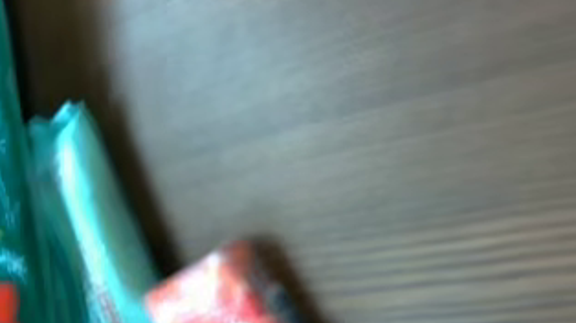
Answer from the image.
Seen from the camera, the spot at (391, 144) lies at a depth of 8.8 inches.
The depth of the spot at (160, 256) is 11.3 inches.
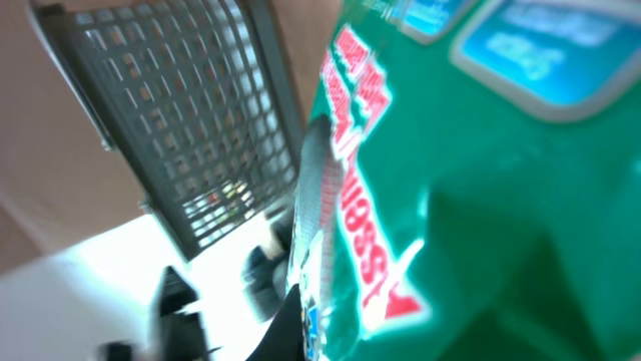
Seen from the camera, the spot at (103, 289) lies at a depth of 35.4 inches.
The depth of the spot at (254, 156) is 21.3 inches.
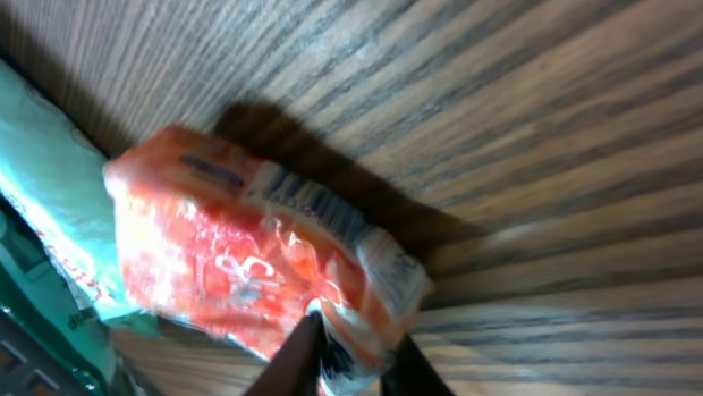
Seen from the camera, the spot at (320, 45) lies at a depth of 2.7 inches.
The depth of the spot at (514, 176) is 2.5 inches.
